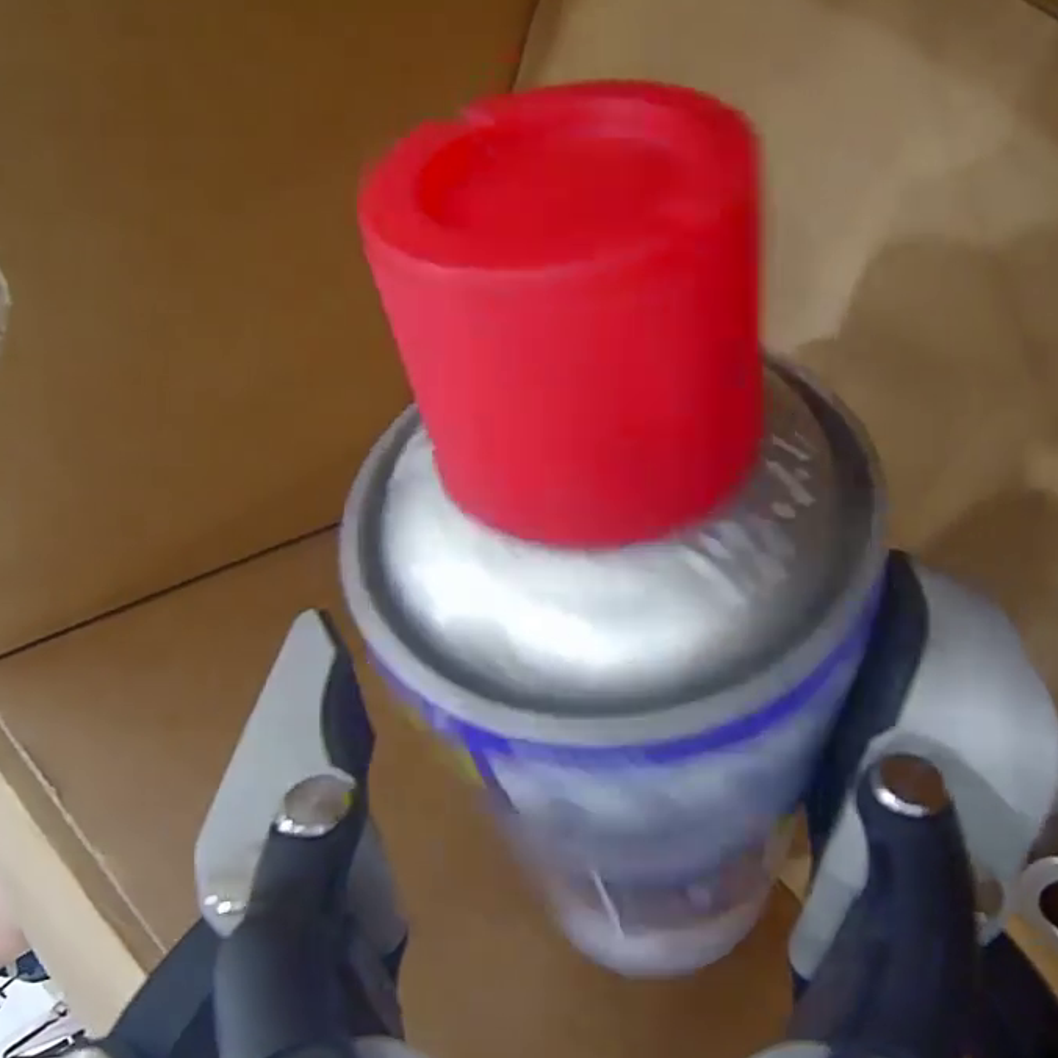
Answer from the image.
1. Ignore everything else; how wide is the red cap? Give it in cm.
About 3.2 centimetres.
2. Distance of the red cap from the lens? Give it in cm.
About 5.5 centimetres.
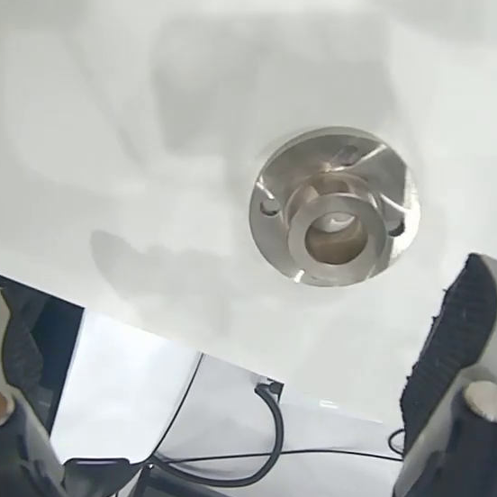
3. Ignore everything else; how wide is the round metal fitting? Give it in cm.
About 5.6 centimetres.
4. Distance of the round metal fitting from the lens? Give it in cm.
About 12.8 centimetres.
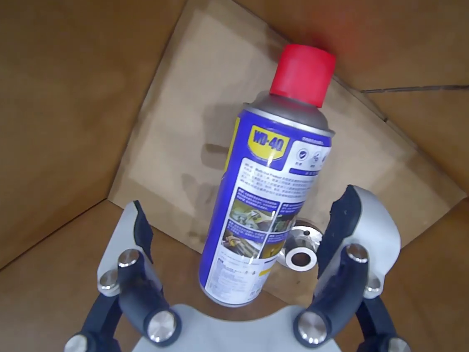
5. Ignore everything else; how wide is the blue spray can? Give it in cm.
About 5.8 centimetres.
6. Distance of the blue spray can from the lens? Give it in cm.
About 11.5 centimetres.
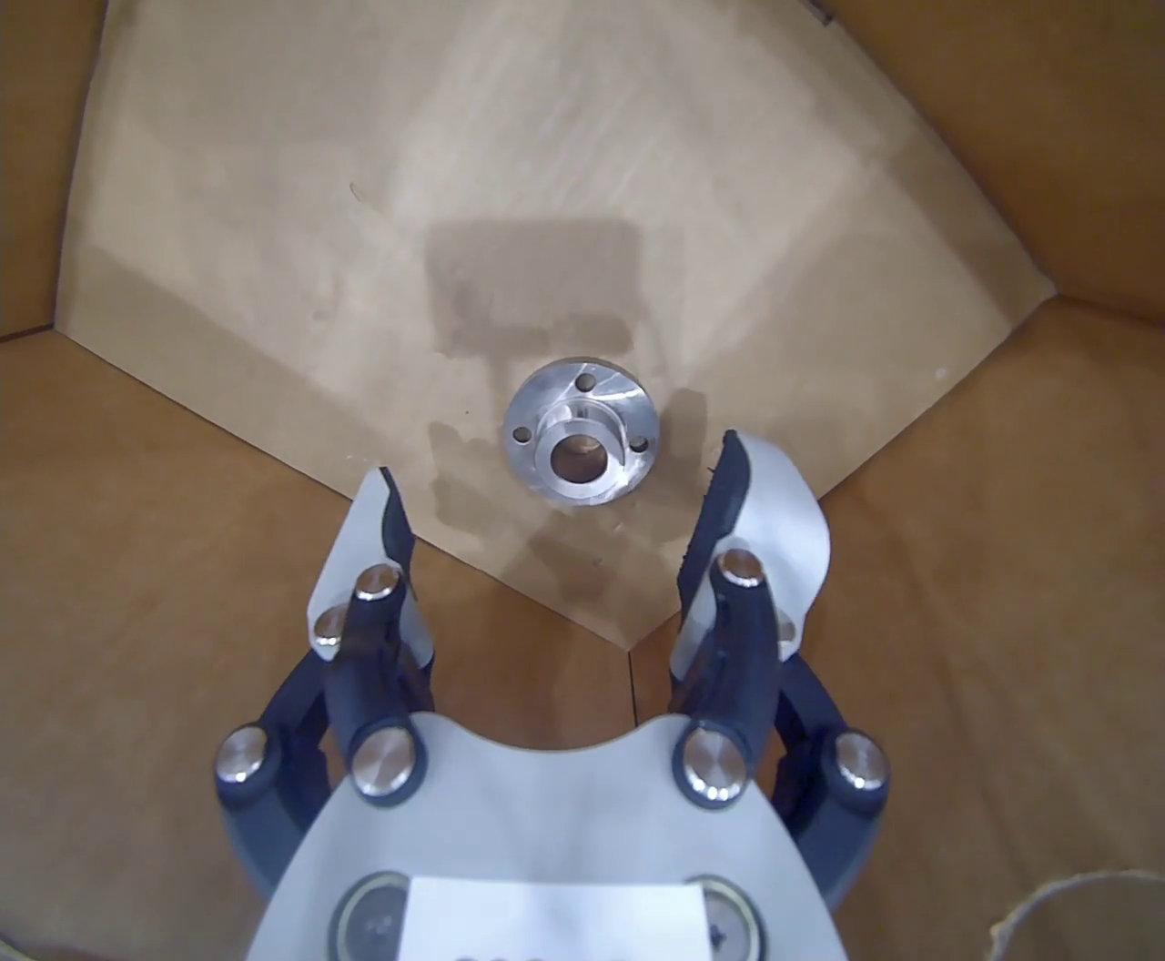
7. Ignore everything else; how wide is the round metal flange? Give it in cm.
About 5.5 centimetres.
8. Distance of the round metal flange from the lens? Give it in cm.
About 15.5 centimetres.
